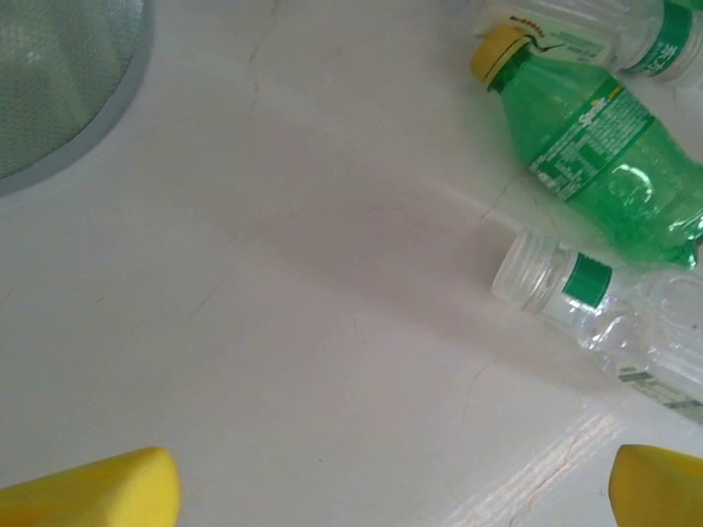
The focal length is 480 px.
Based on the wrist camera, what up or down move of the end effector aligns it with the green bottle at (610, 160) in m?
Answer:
0.029 m up
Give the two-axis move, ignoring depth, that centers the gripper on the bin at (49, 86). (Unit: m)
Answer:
0.151 m left / 0.063 m up
